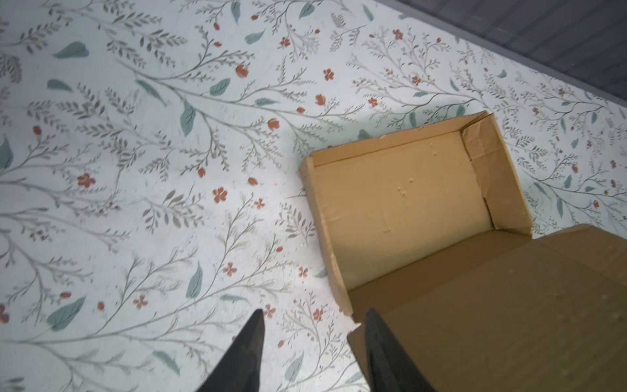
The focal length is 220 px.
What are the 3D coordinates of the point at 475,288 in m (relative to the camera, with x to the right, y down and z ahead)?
(0.173, 0.092, 0.236)

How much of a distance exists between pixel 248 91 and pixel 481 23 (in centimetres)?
44.9

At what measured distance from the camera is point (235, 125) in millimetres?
269

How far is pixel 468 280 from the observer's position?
24.9 cm

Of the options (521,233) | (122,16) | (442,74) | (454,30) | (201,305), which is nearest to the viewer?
(201,305)

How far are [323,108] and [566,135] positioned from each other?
0.484 metres

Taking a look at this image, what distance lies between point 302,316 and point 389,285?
11.0cm

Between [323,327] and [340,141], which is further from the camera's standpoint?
[340,141]

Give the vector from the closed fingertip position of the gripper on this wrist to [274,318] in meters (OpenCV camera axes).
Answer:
(-0.044, 0.078, 0.155)

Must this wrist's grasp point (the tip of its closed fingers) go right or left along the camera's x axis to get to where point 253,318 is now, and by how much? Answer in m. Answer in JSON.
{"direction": "left", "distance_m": 0.023}

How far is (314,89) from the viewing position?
0.302 meters

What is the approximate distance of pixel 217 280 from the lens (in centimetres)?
24.0

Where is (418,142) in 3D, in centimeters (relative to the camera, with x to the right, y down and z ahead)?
(15.8, -7.5, 33.2)

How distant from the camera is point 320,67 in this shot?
1.015 feet

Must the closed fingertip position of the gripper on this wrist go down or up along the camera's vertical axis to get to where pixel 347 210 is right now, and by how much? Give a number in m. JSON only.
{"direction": "up", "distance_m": 0.033}

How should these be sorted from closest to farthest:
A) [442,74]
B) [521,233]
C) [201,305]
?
1. [201,305]
2. [521,233]
3. [442,74]

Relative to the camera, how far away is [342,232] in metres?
0.282

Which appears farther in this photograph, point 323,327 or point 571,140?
point 571,140

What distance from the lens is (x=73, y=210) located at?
0.218 m

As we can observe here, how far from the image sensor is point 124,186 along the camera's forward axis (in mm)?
231

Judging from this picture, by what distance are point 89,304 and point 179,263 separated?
0.082 m

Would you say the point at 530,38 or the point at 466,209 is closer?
the point at 466,209

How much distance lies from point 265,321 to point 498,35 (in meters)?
0.613

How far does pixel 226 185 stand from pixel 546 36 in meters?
0.620

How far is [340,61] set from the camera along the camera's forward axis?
1.047ft

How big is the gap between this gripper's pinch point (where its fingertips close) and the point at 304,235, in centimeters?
17.8

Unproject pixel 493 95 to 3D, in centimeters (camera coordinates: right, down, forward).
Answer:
(31.8, -16.6, 38.8)
